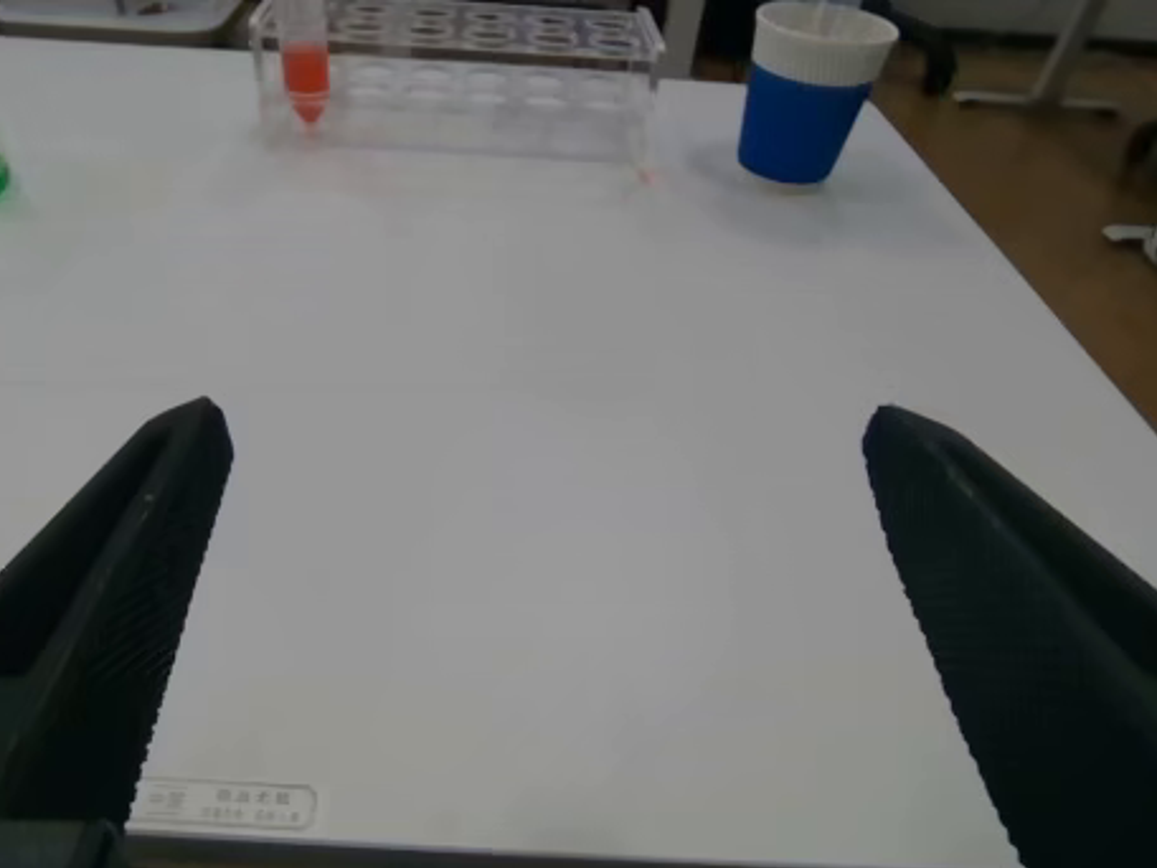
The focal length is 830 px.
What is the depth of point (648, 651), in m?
0.26
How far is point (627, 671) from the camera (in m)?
0.26
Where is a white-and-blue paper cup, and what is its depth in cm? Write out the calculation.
Position in the image: (823, 41)
Edge pixels: (750, 86), (863, 101)
Size in pixels = √((863 − 750)² + (101 − 86)²) = 114 px
Actual size ≈ 6.3 cm
Distance from the camera = focal length × actual size / size in pixels = 830 × 6.3 / 114 = 45.9 cm
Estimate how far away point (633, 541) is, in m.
0.29
